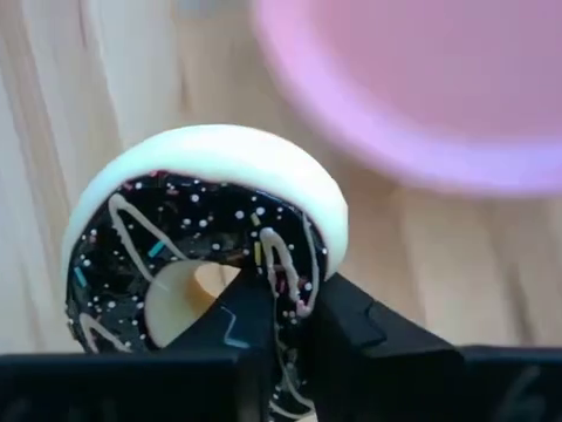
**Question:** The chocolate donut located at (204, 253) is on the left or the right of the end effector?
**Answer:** left

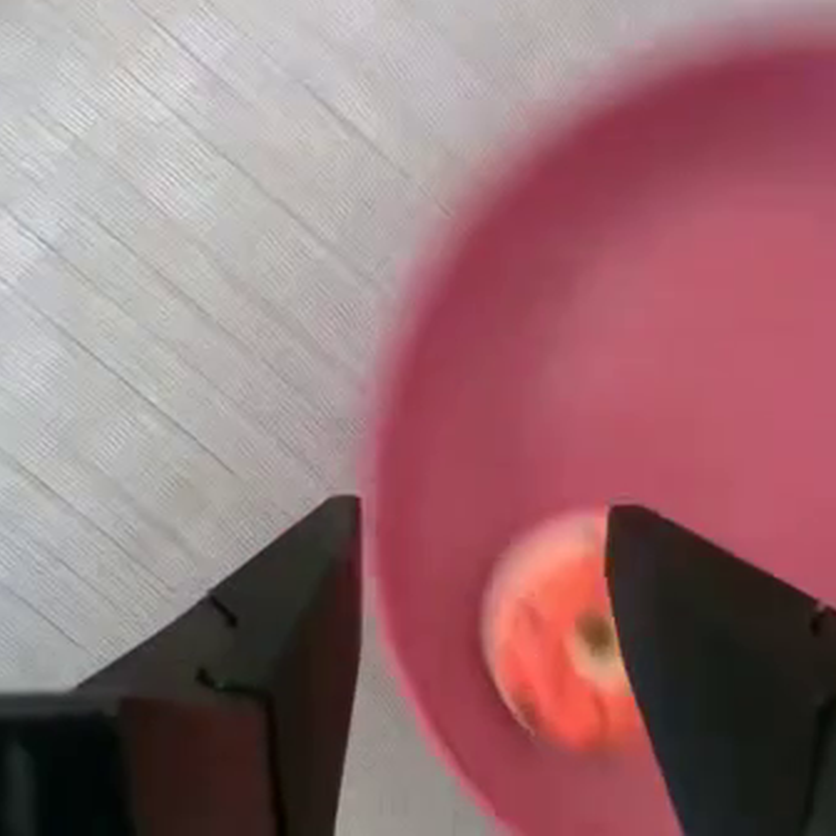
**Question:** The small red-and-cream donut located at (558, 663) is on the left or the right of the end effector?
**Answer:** right

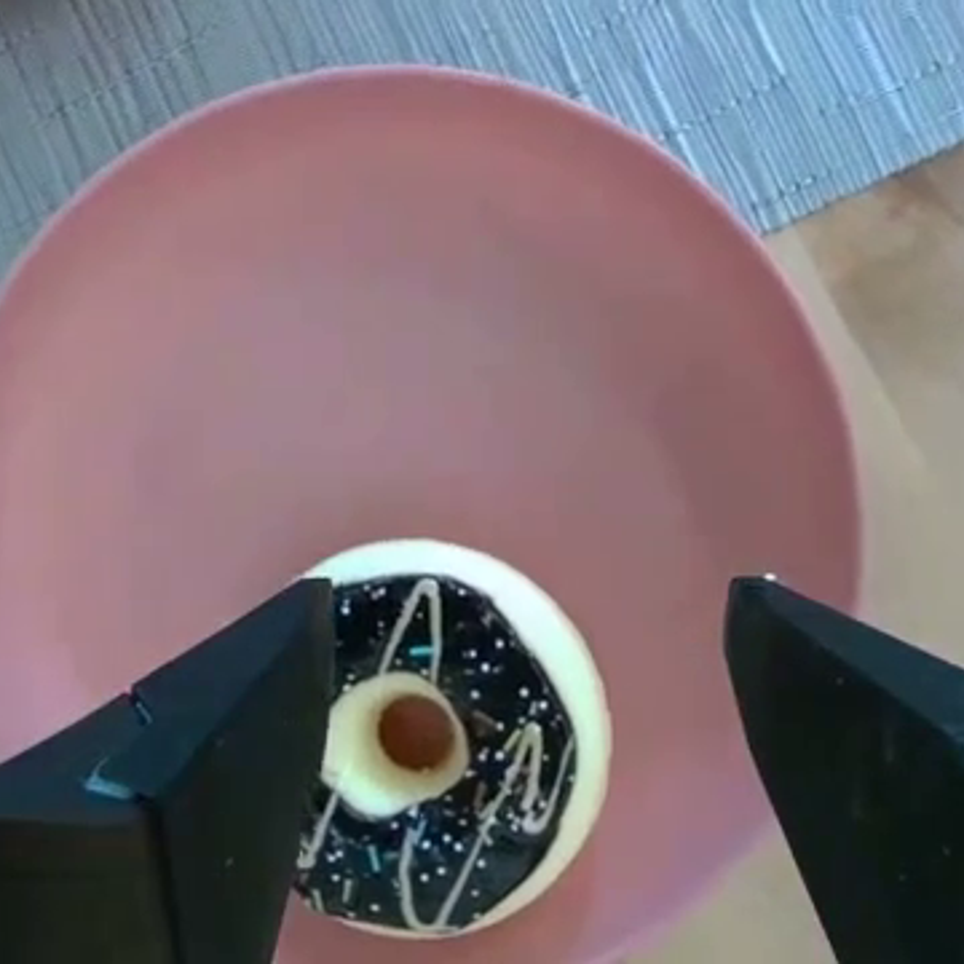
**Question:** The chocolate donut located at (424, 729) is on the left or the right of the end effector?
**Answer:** left

